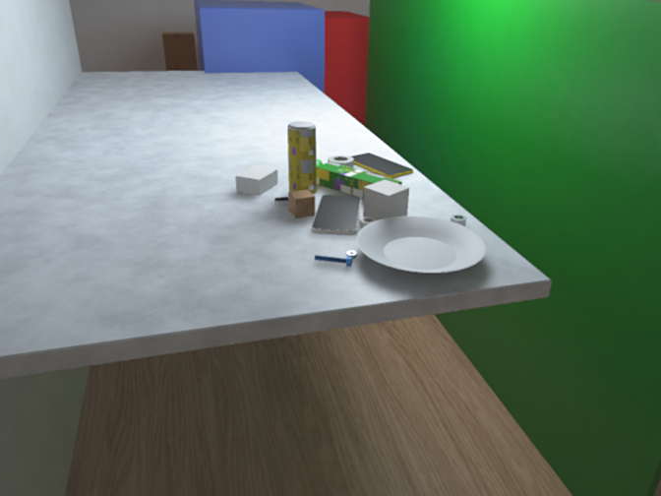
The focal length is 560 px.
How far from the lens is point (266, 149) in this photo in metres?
1.332

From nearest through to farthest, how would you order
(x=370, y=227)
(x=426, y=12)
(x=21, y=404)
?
(x=370, y=227), (x=21, y=404), (x=426, y=12)

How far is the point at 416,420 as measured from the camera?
1.556m

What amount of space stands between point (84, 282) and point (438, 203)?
612mm

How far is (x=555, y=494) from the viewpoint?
4.361 ft

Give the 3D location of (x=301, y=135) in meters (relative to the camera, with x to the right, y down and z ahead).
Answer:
(-0.051, -0.201, 0.995)

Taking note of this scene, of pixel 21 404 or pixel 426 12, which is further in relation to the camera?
pixel 426 12

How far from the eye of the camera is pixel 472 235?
2.820ft

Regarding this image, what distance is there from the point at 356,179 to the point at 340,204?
7.2 centimetres

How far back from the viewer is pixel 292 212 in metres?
0.974

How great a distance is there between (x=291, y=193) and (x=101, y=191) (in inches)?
14.69

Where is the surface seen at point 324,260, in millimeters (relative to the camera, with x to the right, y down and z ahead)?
(-9, 18, 816)

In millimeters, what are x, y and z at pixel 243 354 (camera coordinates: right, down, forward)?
(-281, 346, 1826)

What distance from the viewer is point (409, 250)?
848mm

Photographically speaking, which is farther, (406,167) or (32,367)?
(406,167)

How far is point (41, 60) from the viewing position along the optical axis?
159.0 cm

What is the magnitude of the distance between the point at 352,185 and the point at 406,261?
0.286 metres

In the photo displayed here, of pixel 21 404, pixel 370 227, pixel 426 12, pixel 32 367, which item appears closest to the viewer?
pixel 32 367

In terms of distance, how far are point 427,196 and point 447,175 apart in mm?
787

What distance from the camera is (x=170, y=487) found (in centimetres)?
136.2

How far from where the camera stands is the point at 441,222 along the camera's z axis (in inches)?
35.59

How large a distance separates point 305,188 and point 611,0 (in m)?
0.692
